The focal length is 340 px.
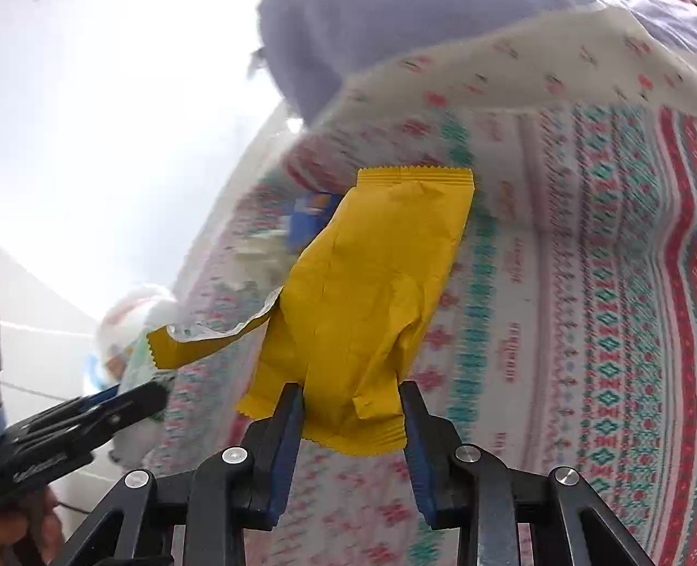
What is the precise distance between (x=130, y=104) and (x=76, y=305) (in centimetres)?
51.9

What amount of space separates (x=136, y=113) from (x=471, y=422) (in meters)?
0.954

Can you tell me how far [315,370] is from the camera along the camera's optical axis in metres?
0.106

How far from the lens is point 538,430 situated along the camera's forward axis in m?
0.187

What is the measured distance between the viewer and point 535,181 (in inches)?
9.98

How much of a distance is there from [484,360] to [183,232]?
86.2cm

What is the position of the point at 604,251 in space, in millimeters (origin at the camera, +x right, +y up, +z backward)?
(224, 31, -234)

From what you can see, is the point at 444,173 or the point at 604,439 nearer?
the point at 444,173

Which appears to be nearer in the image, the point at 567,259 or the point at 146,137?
the point at 567,259

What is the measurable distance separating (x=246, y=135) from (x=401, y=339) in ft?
3.995

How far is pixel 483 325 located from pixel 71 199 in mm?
784

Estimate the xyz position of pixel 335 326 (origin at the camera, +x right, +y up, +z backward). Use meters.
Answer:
(-0.004, -0.014, -0.108)

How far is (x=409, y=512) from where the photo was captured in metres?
0.186

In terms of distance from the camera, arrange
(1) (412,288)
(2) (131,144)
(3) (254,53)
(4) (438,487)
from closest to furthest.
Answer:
(4) (438,487), (1) (412,288), (2) (131,144), (3) (254,53)

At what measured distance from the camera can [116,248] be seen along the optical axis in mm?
650

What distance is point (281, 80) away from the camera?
34.8cm

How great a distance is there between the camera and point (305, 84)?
0.327m

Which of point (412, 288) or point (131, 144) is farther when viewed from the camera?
point (131, 144)

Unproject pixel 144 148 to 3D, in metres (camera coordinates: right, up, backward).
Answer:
(-0.526, 0.357, -0.712)

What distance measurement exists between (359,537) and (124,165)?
0.866 metres

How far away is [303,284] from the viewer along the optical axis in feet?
0.381

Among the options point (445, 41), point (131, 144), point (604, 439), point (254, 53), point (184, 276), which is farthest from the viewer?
point (254, 53)

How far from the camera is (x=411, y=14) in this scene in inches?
9.03
